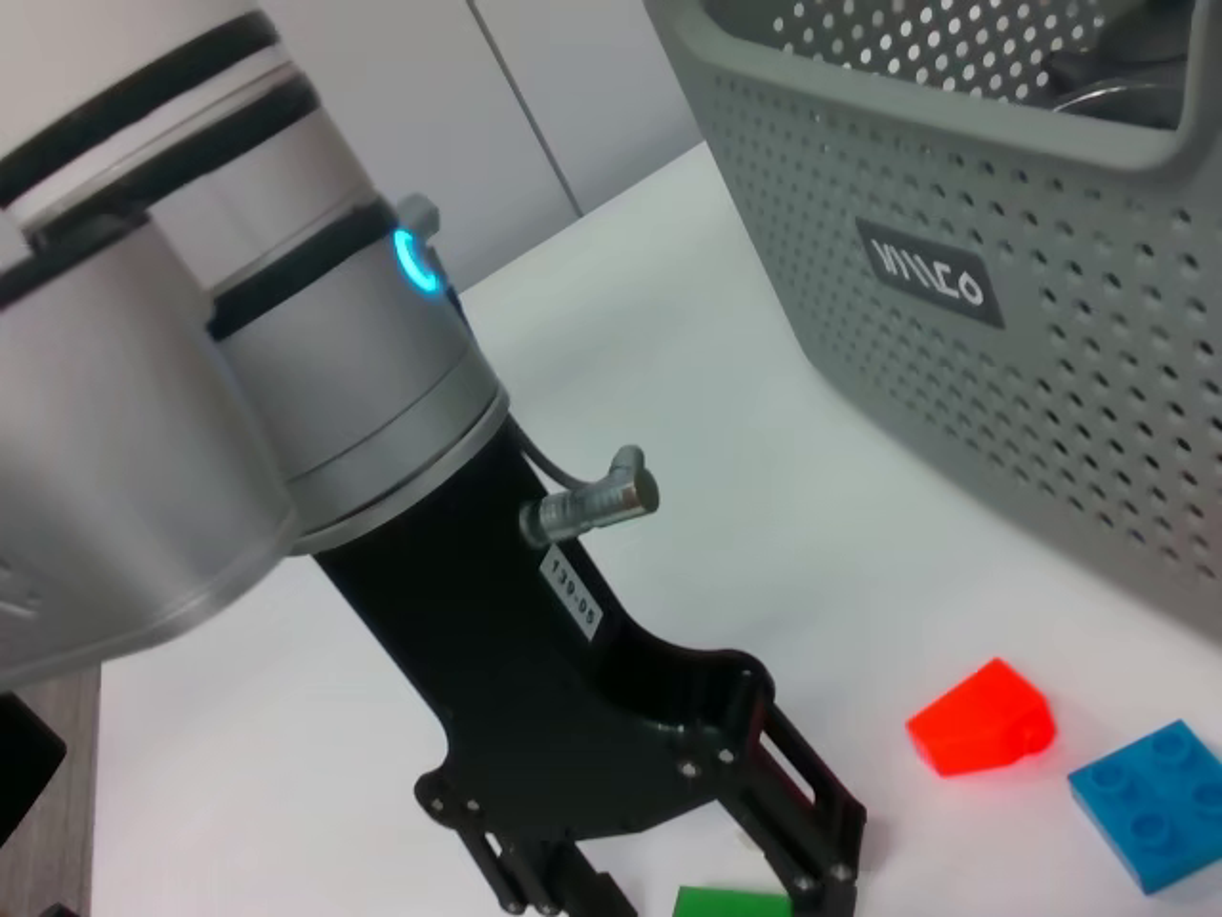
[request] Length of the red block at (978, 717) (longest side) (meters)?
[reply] 0.034 m.
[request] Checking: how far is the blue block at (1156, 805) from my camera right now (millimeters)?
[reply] 266 mm.
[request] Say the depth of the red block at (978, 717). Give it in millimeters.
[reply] 296 mm.
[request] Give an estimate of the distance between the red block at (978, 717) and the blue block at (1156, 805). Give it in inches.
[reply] 1.8 in.
